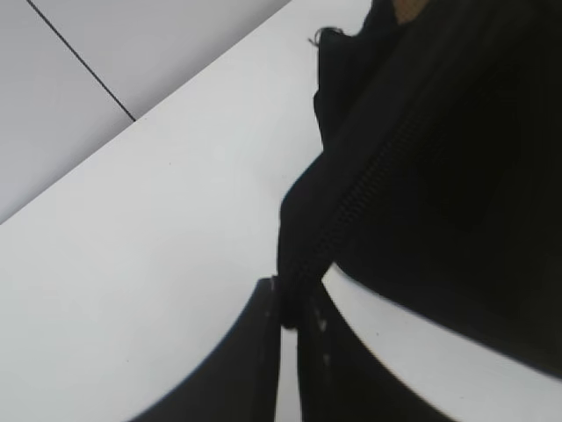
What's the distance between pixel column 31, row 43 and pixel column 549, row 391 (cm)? 38.9 cm.
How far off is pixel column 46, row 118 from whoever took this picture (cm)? 36.0 cm.
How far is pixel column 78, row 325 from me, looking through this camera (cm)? 30.4 cm.
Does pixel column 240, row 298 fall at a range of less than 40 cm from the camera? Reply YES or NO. YES.
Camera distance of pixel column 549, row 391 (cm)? 20.0 cm.
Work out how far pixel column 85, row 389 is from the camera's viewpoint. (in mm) 276 mm.
